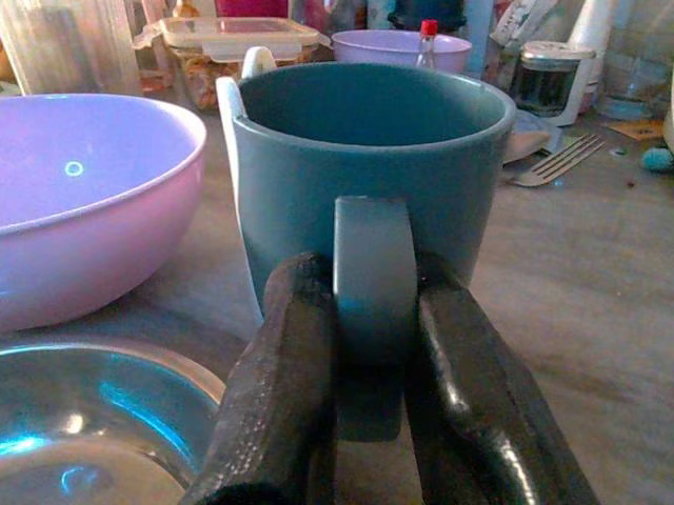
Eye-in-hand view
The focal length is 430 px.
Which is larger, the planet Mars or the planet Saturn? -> Saturn is larger than Mars.
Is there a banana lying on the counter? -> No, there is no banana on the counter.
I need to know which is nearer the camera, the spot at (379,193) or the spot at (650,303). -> The nearer one is the spot at (379,193).
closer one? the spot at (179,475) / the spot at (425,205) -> It's the spot at (425,205).
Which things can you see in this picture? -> There is a blue-green mug, purple-pink bowls, a shiny metal bowl, a fork, a lidded food container, a small bottle with a red cap and a dark gripper.
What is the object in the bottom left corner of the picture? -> It is a shiny metal bowl.
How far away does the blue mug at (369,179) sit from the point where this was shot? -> I'd say 8.5 centimetres.
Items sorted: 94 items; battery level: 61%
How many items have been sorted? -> 94 items have been sorted.
